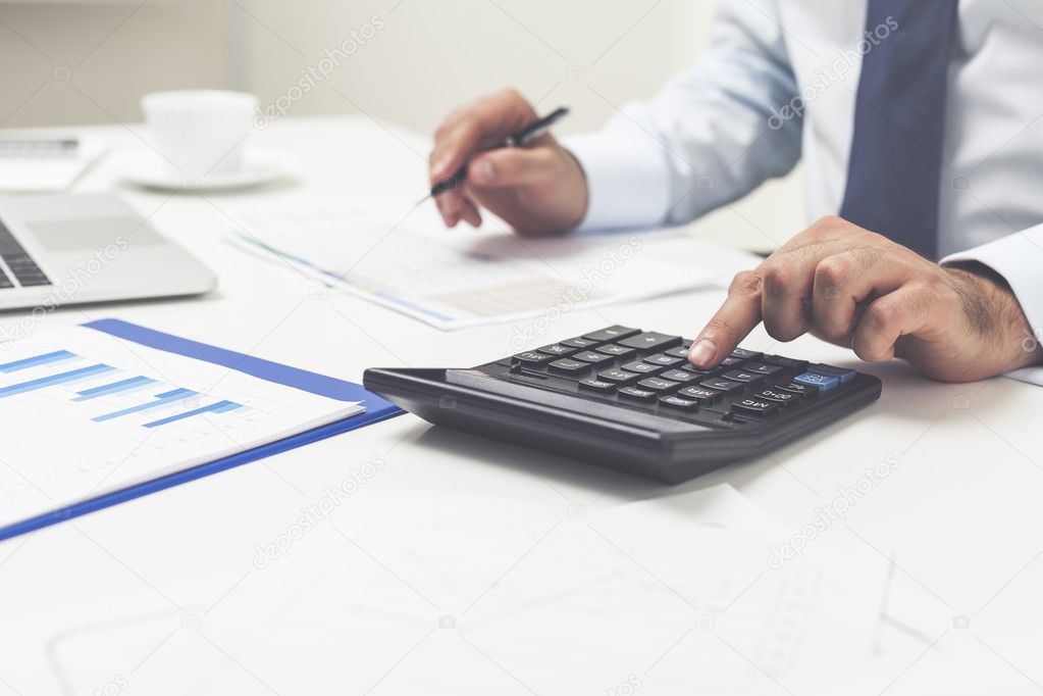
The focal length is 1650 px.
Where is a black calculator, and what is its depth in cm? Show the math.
Position in the image: (635, 401)
Edge pixels: (368, 388), (877, 397)
Size in the image = √((877 − 368)² + (397 − 388)²) = 509 px
Physical size ≈ 23.5 cm
Distance = focal length × physical size / size in the image = 1650 × 23.5 / 509 = 76.2 cm
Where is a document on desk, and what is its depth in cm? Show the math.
Position in the image: (474, 262)
Edge pixels: (232, 237), (754, 262)
Size in the image = √((754 − 232)² + (262 − 237)²) = 523 px
Physical size ≈ 33.3 cm
Distance = focal length × physical size / size in the image = 1650 × 33.3 / 523 = 105.1 cm
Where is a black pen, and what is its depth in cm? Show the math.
Position in the image: (506, 142)
Edge pixels: (420, 201), (568, 108)
Size in the image = √((568 − 420)² + (201 − 108)²) = 175 px
Physical size ≈ 11.9 cm
Distance = focal length × physical size / size in the image = 1650 × 11.9 / 175 = 112.2 cm
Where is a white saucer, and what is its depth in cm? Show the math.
Position in the image: (168, 180)
Edge pixels: (118, 171), (291, 171)
Size in the image = 291 − 118 = 173 px
Physical size ≈ 13.3 cm
Distance = focal length × physical size / size in the image = 1650 × 13.3 / 173 = 126.8 cm
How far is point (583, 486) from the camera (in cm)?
73.5
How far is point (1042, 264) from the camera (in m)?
0.853
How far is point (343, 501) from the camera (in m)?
0.721
